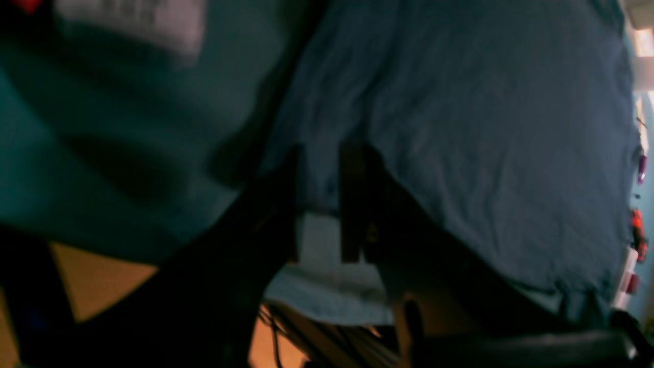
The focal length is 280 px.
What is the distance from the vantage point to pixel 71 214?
0.098m

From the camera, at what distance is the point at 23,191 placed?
91mm

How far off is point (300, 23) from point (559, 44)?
1.099 feet

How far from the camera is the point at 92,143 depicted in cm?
10.2

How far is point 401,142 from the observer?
189 millimetres

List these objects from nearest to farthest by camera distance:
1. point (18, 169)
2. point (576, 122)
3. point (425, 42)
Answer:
point (18, 169) < point (425, 42) < point (576, 122)

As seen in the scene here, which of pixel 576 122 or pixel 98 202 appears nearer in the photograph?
pixel 98 202

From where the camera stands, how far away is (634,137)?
1.530 feet

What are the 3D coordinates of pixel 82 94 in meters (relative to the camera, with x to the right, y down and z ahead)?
(-0.093, -0.034, 0.101)

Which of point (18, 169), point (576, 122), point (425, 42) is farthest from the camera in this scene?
point (576, 122)

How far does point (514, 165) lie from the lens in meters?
0.266

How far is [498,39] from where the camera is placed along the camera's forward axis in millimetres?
250

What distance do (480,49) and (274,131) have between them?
8.00 inches

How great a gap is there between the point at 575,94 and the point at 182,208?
1.453 feet

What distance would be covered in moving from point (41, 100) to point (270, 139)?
0.083m

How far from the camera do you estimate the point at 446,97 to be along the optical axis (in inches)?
8.40

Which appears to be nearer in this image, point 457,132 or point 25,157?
point 25,157

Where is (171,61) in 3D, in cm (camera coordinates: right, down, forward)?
(-6.6, -5.2, 11.4)

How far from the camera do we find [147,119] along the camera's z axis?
11.2 centimetres

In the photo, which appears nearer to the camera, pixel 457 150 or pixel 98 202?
pixel 98 202

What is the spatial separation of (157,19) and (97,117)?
0.043 meters

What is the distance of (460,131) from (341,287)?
15.6 centimetres

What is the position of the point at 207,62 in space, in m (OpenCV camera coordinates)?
(-0.056, -0.056, 0.125)
